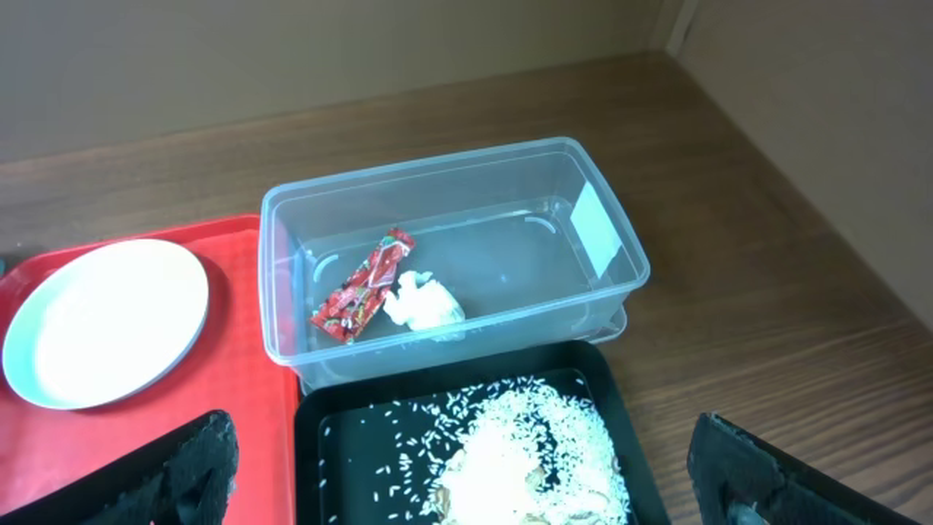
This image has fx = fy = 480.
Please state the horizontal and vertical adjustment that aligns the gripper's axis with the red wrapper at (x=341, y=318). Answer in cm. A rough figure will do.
12 cm to the left; 17 cm down
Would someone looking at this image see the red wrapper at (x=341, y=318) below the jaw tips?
no
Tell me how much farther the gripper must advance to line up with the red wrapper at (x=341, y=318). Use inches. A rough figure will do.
about 13 in
